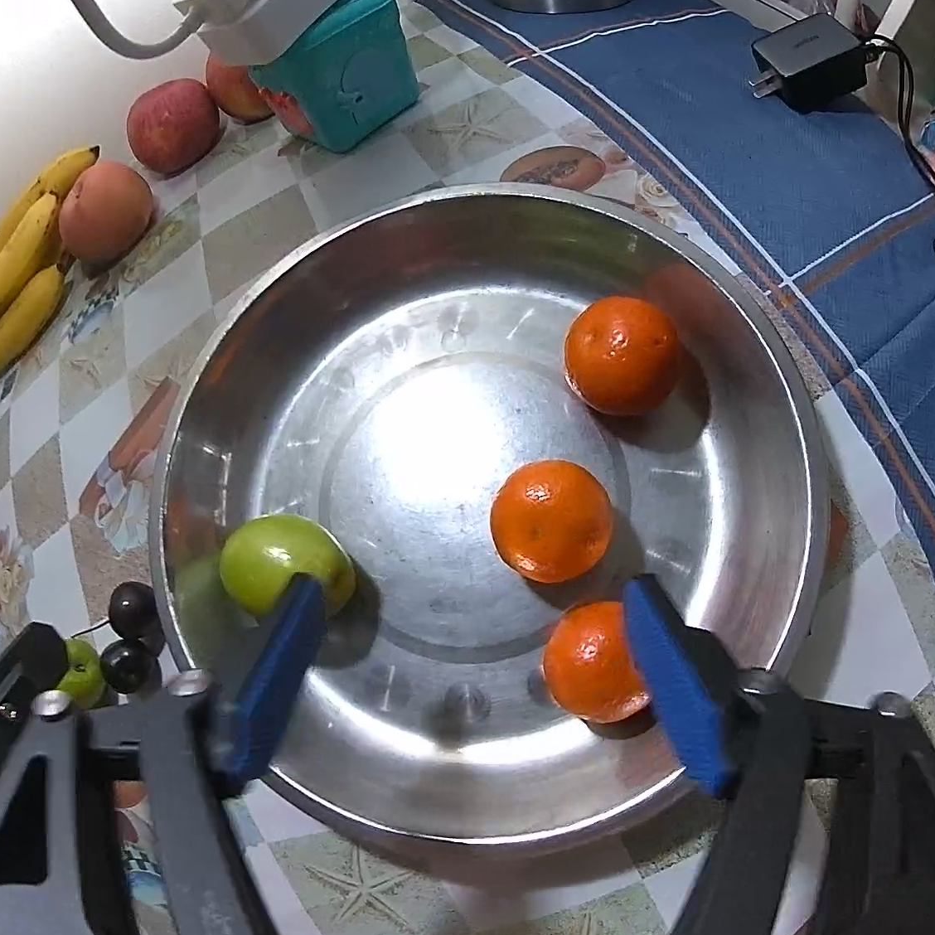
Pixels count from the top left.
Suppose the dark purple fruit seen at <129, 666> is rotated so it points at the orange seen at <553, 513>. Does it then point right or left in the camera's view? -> Right
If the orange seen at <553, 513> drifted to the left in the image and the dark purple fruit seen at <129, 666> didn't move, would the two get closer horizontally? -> Yes
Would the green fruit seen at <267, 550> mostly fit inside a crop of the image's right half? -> No
